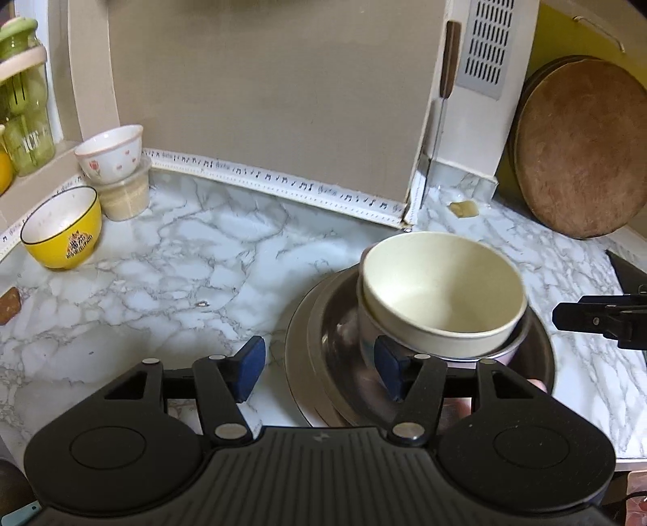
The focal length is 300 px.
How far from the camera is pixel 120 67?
322 mm

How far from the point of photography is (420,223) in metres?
0.443

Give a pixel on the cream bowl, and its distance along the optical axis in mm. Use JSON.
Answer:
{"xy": [441, 295], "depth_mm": 230}

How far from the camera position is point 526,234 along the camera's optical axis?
0.463m

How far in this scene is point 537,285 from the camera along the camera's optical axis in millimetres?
368

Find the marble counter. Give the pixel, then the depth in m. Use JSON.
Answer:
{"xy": [170, 275], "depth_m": 0.328}

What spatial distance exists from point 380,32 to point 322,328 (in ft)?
0.880

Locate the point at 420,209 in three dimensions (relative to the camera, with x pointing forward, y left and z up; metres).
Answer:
(0.471, -0.165, 0.098)

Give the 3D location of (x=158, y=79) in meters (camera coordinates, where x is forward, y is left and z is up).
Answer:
(0.322, 0.229, 0.270)

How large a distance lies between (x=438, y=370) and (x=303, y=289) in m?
0.249

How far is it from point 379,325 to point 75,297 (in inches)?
14.19

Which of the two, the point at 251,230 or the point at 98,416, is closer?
the point at 98,416

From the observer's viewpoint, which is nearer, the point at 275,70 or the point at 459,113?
the point at 275,70

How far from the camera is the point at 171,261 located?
34.4 cm

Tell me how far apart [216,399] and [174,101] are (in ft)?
1.375

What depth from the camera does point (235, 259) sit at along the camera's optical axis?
1.171 ft

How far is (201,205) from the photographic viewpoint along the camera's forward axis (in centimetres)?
42.8

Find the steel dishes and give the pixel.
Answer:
(324, 336)

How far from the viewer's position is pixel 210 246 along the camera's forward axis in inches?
14.54
